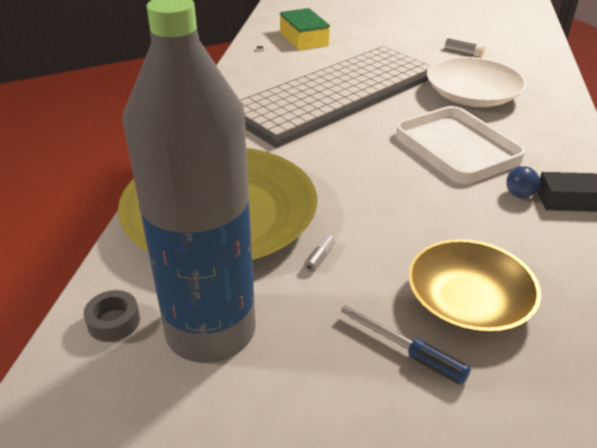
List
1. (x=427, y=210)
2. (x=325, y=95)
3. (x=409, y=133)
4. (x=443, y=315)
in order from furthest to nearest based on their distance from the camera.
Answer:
(x=325, y=95) → (x=409, y=133) → (x=427, y=210) → (x=443, y=315)

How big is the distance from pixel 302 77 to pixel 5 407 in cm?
65.8

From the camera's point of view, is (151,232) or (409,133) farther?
(409,133)

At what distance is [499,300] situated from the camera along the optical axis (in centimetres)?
61.3

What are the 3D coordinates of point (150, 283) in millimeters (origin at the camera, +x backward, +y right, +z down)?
(-634, -155, 62)

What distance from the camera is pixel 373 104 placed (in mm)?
939

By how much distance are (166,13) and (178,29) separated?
0.49 inches

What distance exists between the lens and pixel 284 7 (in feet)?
4.187

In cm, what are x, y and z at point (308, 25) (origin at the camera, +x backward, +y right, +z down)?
(-109.0, 1.8, -35.7)

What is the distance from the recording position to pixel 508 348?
0.570m

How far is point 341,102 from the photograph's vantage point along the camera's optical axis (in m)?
0.914

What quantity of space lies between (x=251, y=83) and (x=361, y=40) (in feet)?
0.885

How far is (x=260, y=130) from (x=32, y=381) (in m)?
0.455

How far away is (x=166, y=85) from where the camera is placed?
0.401 meters

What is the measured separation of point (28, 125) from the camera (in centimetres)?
254.8

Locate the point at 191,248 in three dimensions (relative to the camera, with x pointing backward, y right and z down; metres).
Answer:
(-0.466, -0.082, 0.019)

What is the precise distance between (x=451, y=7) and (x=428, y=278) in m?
0.854

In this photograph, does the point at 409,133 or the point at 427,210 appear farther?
the point at 409,133

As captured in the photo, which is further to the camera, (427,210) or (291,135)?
(291,135)

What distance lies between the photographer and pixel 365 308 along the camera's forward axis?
0.608 meters

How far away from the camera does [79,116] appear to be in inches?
102.91

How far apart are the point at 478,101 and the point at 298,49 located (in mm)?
364

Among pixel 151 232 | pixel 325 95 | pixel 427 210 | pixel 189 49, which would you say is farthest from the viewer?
pixel 325 95
